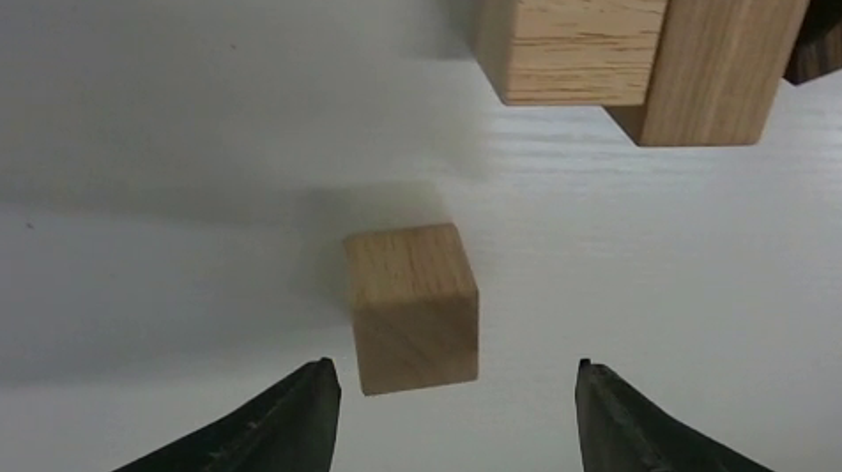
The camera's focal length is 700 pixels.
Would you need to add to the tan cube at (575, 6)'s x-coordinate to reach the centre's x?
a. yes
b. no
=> b
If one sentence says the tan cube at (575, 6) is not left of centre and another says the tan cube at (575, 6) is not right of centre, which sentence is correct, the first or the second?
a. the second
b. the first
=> b
